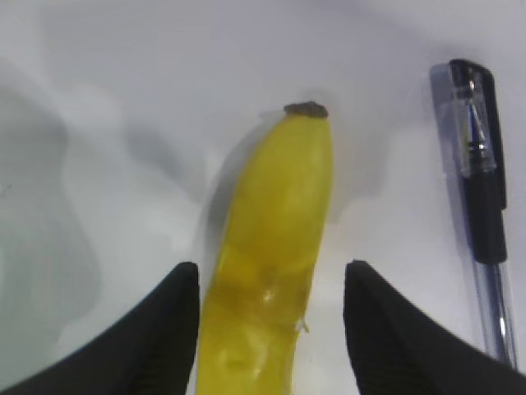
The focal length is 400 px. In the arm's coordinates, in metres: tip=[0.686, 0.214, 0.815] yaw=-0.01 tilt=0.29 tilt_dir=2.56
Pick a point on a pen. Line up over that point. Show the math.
Pen: at (481, 214)
Going straight down, the gripper lands at: (275, 282)
Offset right in the picture ≈ 0.063 m
Offset up in the picture ≈ 0.018 m
Picture right, in the arm's axes = (cos(yaw), sin(yaw)) = (cos(-0.01), sin(-0.01)) = (1.000, -0.010)
Picture up, in the arm's axes = (-sin(yaw), cos(yaw)) = (0.010, 1.000)
Move = offset right × picture right + offset up × picture up = 0.063 × (1.000, -0.010) + 0.018 × (0.010, 1.000) = (0.063, 0.017) m
Goal = tip + move = (0.686, 0.214) + (0.063, 0.017) = (0.749, 0.231) m
Distance to move = √(0.063² + 0.017²) = 0.065 m
Lined up to begin with (within 0.02 m)? 0.065 ≥ 0.02, so no
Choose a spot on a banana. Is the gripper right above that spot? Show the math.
Banana: at (275, 248)
Going straight down, the gripper lands at: (275, 282)
Offset right in the picture ≈ 0.000 m
Offset up in the picture ≈ 0.011 m
Picture right, in the arm's axes = (cos(yaw), sin(yaw)) = (cos(-0.01), sin(-0.01)) = (1.000, -0.010)
Picture up, in the arm's axes = (-sin(yaw), cos(yaw)) = (0.010, 1.000)
Move = offset right × picture right + offset up × picture up = 0.000 × (1.000, -0.010) + 0.011 × (0.010, 1.000) = (0.000, 0.011) m
Goal = tip + move = (0.686, 0.214) + (0.000, 0.011) = (0.686, 0.225) m
Distance to move = √(0.000² + 0.011²) = 0.011 m
Lined up (within 0.02 m)? 0.011 < 0.02, so yes
